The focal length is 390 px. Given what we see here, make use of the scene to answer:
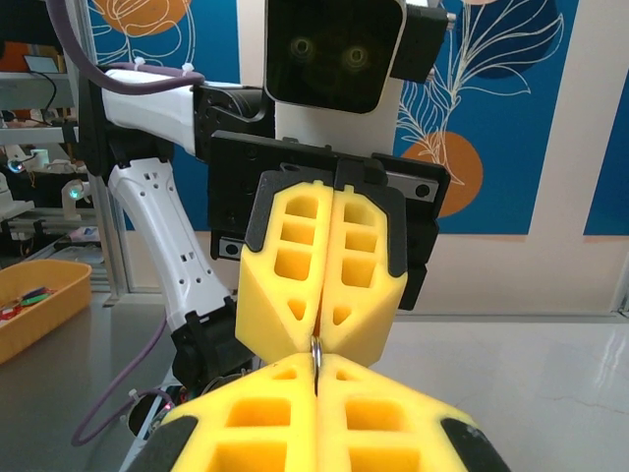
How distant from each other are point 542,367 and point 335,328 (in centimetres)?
60.8

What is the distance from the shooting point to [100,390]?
0.51 meters

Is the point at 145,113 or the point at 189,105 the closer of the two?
the point at 189,105

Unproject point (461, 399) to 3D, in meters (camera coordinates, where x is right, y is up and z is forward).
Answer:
(0.199, -0.219, 0.512)

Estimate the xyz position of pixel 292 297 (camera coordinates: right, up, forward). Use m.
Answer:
(-0.005, -0.016, 0.104)

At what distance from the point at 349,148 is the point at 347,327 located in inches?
3.71

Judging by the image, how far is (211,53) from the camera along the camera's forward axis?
2.062 feet

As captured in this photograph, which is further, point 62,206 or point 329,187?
point 62,206

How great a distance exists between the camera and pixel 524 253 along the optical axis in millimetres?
756

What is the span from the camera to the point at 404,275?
0.12 meters

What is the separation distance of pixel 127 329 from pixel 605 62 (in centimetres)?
90.7

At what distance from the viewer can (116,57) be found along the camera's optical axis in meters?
0.63

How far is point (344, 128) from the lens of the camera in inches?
6.52

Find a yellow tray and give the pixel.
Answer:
[30, 305]

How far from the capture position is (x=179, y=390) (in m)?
0.52

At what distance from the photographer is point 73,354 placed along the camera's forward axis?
0.58 metres

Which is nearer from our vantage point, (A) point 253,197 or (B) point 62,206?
(A) point 253,197

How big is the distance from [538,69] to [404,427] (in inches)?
28.93
